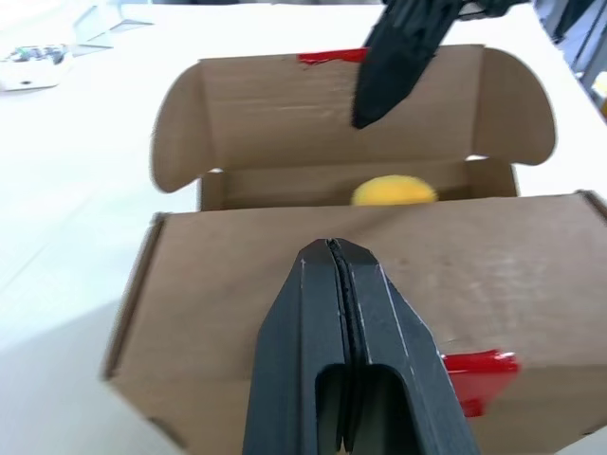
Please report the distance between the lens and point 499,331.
Roughly 0.111 metres.

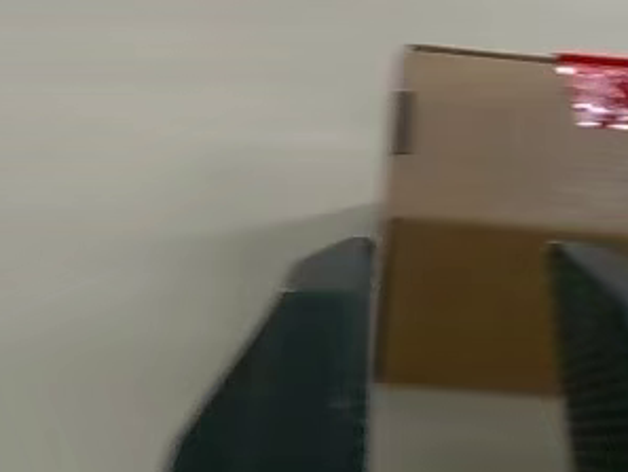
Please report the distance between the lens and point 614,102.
Roughly 0.259 metres.

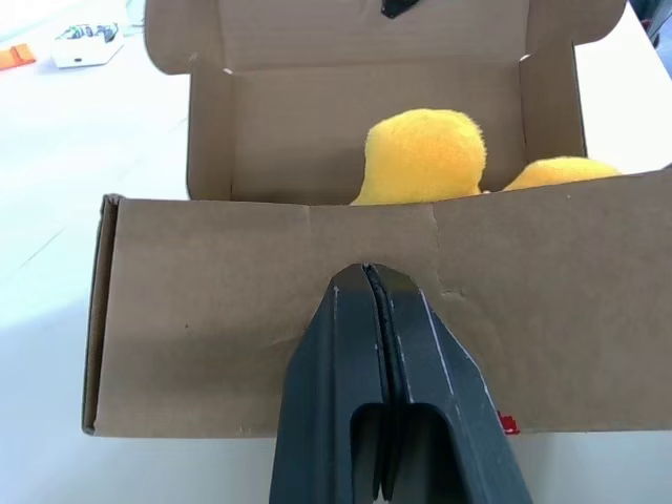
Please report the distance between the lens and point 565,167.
Roughly 0.121 metres.

